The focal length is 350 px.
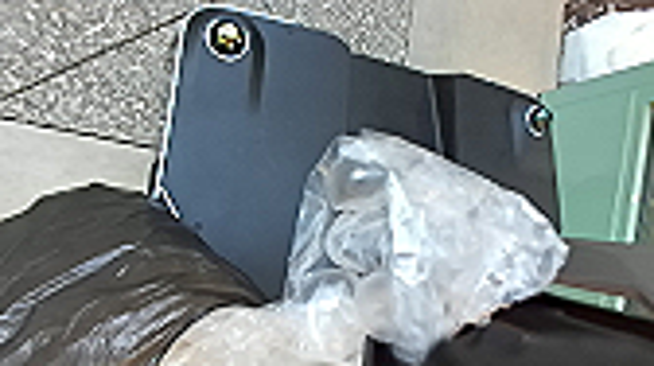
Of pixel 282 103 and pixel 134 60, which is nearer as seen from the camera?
pixel 282 103

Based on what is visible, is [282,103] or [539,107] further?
[539,107]

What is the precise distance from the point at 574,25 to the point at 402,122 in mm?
1000

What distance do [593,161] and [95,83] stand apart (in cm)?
111.3

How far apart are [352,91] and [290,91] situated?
0.403ft

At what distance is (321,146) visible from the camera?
47.8cm

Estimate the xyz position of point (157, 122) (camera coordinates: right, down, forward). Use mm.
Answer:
(-324, -116, 678)

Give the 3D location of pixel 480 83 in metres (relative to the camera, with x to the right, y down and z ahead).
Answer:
(0.271, -0.176, 0.624)

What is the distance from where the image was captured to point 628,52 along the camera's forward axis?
1060 millimetres

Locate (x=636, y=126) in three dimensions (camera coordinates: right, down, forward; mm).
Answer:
(704, -129, 805)

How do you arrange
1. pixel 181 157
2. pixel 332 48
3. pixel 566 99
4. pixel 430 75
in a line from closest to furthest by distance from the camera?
pixel 181 157 < pixel 332 48 < pixel 430 75 < pixel 566 99

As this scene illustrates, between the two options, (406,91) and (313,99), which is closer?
(313,99)

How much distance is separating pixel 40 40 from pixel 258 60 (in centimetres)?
44.6

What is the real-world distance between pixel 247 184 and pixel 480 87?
44.8 cm

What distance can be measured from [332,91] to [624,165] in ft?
2.46

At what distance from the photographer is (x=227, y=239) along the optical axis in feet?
1.35

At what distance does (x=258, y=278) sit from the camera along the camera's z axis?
1.364ft

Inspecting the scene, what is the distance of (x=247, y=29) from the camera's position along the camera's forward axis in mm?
466

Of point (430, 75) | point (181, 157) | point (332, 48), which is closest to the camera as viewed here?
point (181, 157)

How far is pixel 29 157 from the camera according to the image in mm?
607

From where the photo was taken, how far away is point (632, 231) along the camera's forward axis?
2.523ft

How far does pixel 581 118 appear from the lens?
36.28 inches

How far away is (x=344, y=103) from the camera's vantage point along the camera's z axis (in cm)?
50.4
